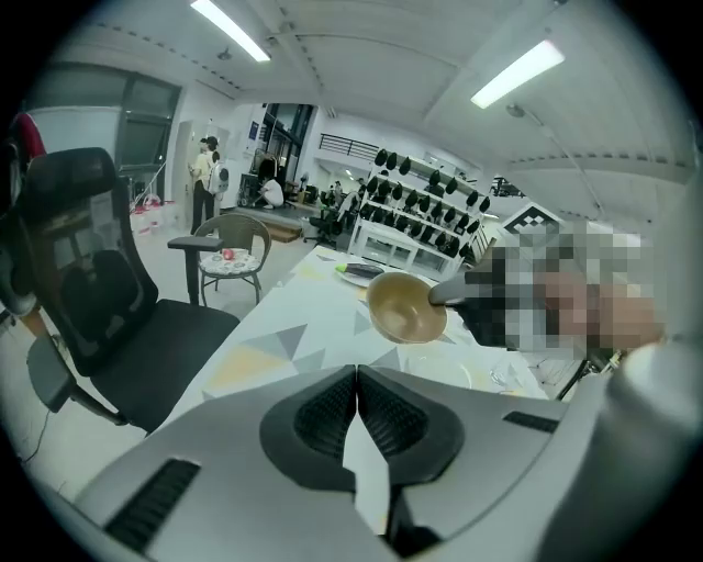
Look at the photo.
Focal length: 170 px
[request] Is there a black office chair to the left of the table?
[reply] Yes, a black office chair with a headrest stands to the left of the table.
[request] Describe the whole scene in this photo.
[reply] A wide-angle camera looks over a gripper at a table with a pale covering patterned with triangles, where a tan bowl is being held above the surface. Chairs stand to the left of the table, and a white rack holding rows of dark objects is behind it. Further back in the large, bright room, a few people can be seen.
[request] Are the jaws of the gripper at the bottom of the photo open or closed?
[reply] The gripper is closed, with the tips of its black jaws touching.
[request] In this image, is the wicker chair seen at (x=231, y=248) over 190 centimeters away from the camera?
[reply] no
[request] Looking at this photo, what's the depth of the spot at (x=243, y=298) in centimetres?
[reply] around 129.1 centimeters
